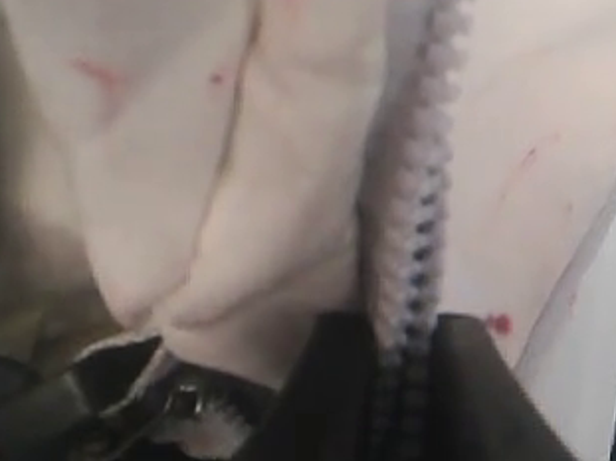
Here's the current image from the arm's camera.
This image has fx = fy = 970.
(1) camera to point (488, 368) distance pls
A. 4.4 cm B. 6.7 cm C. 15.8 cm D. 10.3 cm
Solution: D.
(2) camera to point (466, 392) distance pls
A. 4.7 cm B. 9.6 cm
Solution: B.
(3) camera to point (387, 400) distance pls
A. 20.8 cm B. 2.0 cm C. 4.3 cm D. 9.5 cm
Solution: D.
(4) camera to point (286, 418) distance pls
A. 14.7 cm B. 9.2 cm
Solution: B.
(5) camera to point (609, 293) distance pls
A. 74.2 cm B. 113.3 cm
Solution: A.
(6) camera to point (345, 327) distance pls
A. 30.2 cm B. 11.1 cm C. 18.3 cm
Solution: B.
